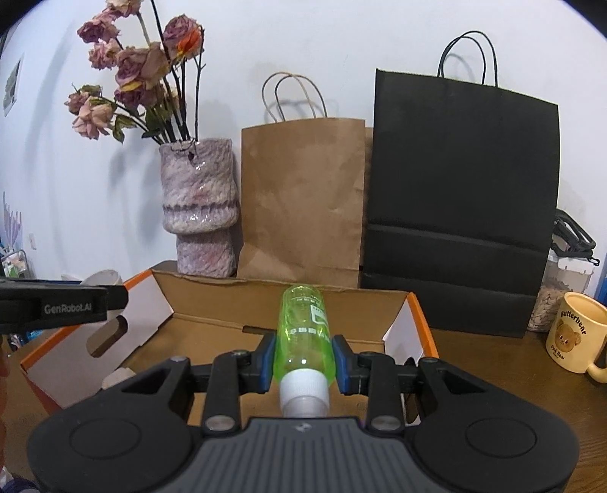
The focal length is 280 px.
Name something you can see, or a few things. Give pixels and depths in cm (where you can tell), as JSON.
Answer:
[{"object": "green bottle", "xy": [304, 334], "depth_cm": 13.1}, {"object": "yellow mug", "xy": [575, 338]}, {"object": "cardboard box", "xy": [235, 319], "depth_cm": 34.4}]

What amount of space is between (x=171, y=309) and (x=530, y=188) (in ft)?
1.621

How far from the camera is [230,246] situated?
1.594 feet

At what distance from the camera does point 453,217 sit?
0.300 metres

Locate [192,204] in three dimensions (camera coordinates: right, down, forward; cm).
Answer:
(-17.1, -10.5, 39.5)

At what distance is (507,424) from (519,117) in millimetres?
356

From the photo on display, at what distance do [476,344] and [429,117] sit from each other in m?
0.288

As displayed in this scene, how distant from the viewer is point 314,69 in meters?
0.375

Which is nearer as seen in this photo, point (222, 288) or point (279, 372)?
point (279, 372)

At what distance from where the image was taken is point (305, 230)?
405 mm

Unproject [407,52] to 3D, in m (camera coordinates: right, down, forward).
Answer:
(0.161, -0.349, 0.318)

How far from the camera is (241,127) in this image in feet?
1.476

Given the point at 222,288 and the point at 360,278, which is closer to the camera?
the point at 222,288

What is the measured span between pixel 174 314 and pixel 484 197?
42.8 cm

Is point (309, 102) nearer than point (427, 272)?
No

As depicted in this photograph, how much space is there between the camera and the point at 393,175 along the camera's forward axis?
0.309 metres

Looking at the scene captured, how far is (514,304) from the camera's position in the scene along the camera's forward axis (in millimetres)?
300

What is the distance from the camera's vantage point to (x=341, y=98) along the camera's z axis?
0.384 m
